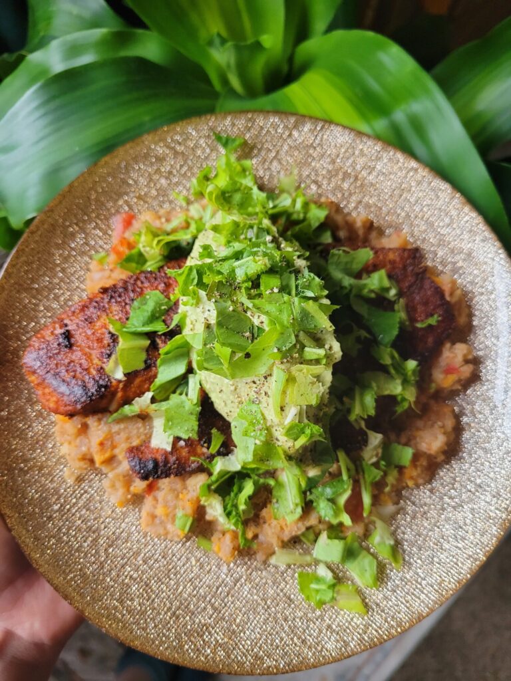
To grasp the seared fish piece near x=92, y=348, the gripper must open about 0.053 meters.
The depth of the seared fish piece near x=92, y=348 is 0.356 meters.
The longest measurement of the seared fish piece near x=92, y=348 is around 0.093 meters.
